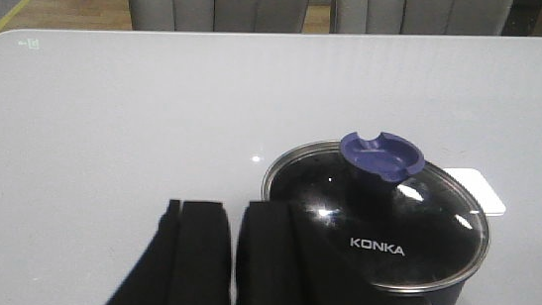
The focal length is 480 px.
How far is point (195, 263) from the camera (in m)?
0.09
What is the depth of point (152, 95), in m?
0.70
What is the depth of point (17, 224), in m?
0.47
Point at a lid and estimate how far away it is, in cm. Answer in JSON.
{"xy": [415, 237], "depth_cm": 34.1}
